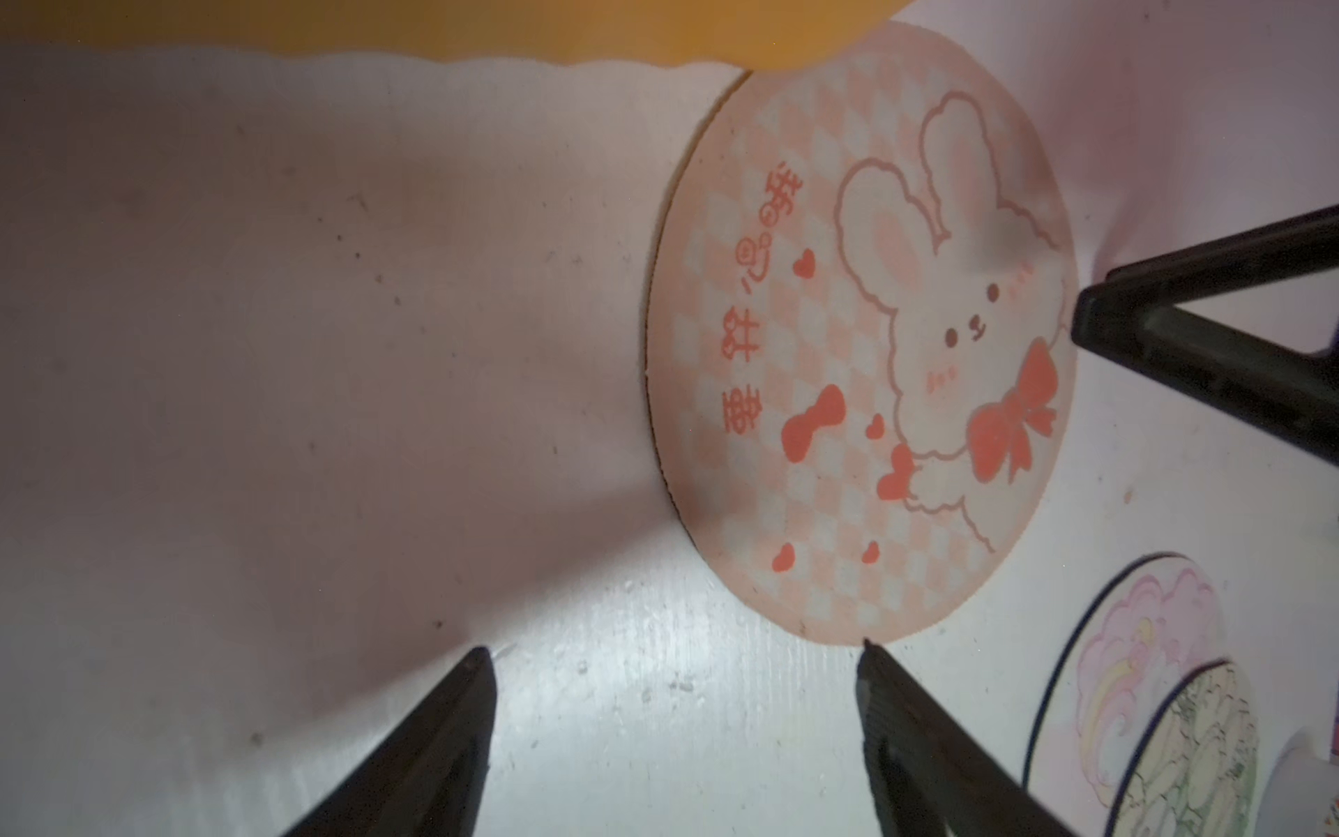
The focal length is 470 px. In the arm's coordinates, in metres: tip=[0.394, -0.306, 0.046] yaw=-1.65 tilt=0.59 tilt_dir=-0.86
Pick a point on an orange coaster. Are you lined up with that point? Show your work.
Orange coaster: at (867, 277)
Spot straight below the gripper: (624, 618)
Error right in the picture ≈ 0.075 m
Error up in the picture ≈ 0.085 m
Picture right, in the arm's axes = (cos(yaw), sin(yaw)) = (cos(-1.65), sin(-1.65)) = (-0.079, -0.997)
Picture up, in the arm's axes = (-sin(yaw), cos(yaw)) = (0.997, -0.079)
Move = error right × picture right + error up × picture up = 0.075 × (-0.079, -0.997) + 0.085 × (0.997, -0.079) = (0.079, -0.081) m
Target = tip + move = (0.394, -0.306) + (0.079, -0.081) = (0.473, -0.387) m
Length of the move = √(0.079² + (-0.081)²) = 0.113 m
Lined up (within 0.02 m)? 0.113 ≥ 0.02, so no
